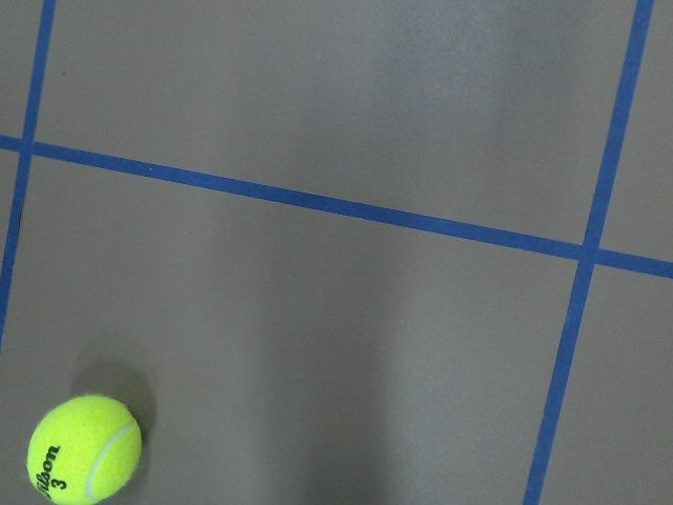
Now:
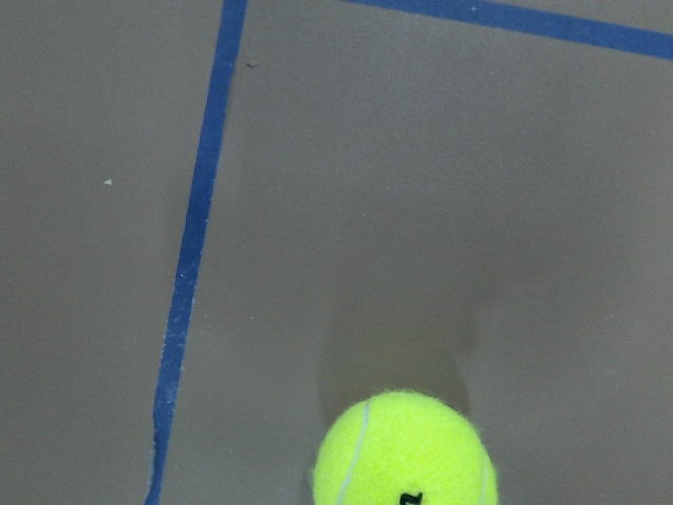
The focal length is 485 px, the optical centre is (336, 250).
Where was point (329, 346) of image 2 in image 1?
[76, 367]
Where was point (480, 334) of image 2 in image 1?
[161, 362]
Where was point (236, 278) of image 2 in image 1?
[25, 324]
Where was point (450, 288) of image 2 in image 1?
[143, 334]
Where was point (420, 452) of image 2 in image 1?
[66, 425]
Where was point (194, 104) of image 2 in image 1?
[2, 223]
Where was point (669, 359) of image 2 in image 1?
[273, 382]
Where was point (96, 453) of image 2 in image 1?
out of view
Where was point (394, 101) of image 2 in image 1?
[109, 222]
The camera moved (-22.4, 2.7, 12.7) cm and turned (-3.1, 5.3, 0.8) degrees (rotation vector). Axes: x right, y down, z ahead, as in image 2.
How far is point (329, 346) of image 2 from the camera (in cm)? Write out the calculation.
In image 1: (76, 367)
Lens distortion: small
With the camera's turn undone = (76, 367) rotated by (3.1, -5.3, -0.8) degrees = (20, 349)
Shift in x = 20 − 329 = -309 px
Pixels from centre = 20 − 336 = -316 px
Depth = (focal length × move right − pixels from centre × move ahead) ÷ shift = (485 × (-22.4) − (-316) × 12.7) ÷ (-309) = (-10864 − (-4013.2)) ÷ (-309) = -6850.8 ÷ (-309) = 22.2 cm
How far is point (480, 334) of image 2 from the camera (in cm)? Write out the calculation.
In image 1: (161, 362)
Lens distortion: small
With the camera's turn undone = (161, 362) rotated by (3.1, -5.3, -0.8) degrees = (112, 341)
Shift in x = 112 − 480 = -368 px
Pixels from centre = 112 − 336 = -224 px
Depth = (focal length × move right − pixels from centre × move ahead) ÷ shift = (485 × (-22.4) − (-224) × 12.7) ÷ (-368) = (-10864 − (-2844.8)) ÷ (-368) = -8019.2 ÷ (-368) = 21.8 cm
